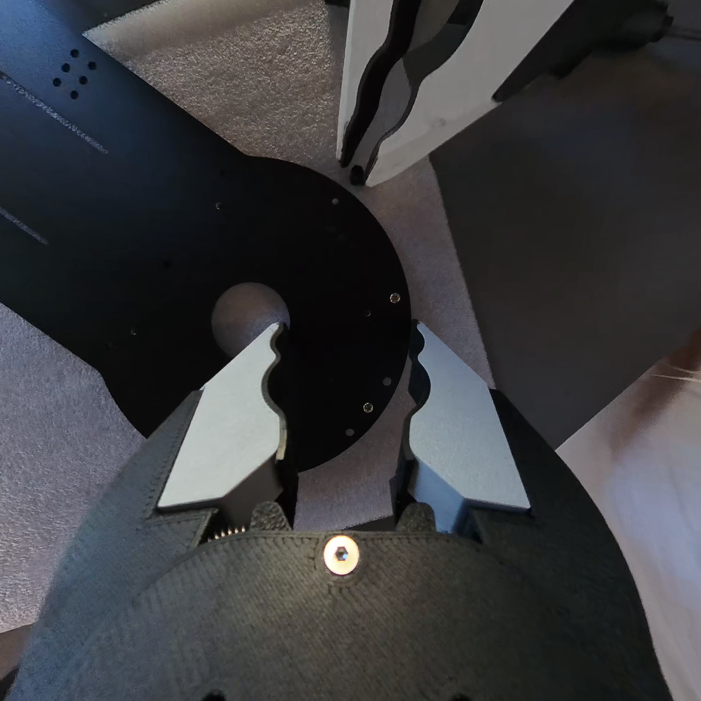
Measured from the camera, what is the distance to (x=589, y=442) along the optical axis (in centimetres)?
18.5

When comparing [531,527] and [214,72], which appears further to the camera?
[214,72]

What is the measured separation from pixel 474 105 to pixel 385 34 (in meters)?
0.039

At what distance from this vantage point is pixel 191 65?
145 mm

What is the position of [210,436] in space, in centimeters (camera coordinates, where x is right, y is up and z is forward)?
(-3.6, -2.3, 7.7)

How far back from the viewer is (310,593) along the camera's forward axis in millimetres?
46

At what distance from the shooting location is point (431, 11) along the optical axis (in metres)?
0.115

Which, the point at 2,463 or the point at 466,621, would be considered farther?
the point at 2,463

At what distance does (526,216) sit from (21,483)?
1.001 feet

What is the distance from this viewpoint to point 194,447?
74 mm

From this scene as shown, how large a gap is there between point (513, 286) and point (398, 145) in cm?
9.1

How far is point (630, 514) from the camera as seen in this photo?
0.562 feet

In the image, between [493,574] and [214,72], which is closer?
[493,574]

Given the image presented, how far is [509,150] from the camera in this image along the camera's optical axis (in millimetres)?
151

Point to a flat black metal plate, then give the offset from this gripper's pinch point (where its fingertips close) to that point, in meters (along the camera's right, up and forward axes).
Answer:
[159, 242], offset (-0.094, 0.039, -0.007)

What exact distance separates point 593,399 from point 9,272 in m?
0.311

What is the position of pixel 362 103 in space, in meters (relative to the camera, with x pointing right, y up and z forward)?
(0.005, 0.099, 0.118)

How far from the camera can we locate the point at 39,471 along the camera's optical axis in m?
0.159
